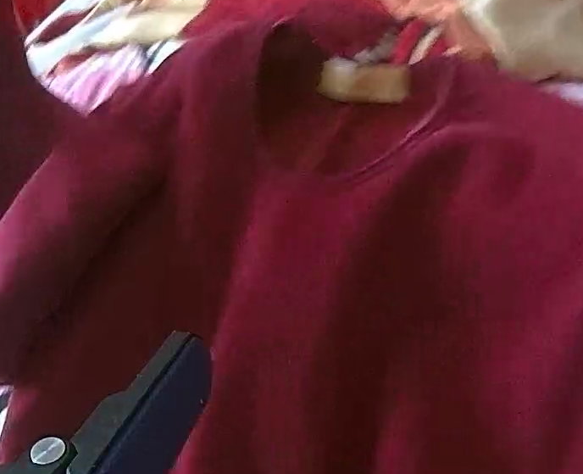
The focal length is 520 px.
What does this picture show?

A slightly blurry close-up shows a dark red round-necked garment spread out with other colorful fabrics behind it and a dark gripper part at the lower left.

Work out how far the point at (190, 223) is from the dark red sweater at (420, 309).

11.1 centimeters

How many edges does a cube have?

A cube has twelve edges.

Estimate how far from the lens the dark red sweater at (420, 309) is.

20.4 centimeters

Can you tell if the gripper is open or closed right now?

I can't tell, because only one dark finger of it is clearly visible.

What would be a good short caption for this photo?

Dark red top among other fabrics

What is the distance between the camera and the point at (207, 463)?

19.2 centimeters

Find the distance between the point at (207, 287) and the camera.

23.0 centimeters

